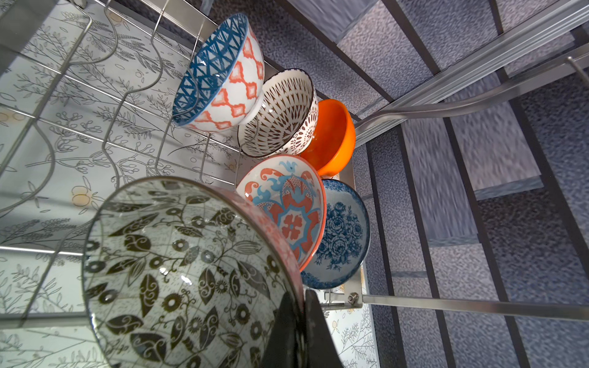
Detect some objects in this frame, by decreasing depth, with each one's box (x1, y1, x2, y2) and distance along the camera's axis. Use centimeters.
1. orange bowl: [299, 99, 356, 177]; 26.6 cm
2. blue floral bowl: [301, 179, 370, 289]; 26.4 cm
3. blue and red patterned bowl: [236, 155, 326, 271]; 22.9 cm
4. blue and red patterned bowl: [172, 13, 264, 132]; 16.7 cm

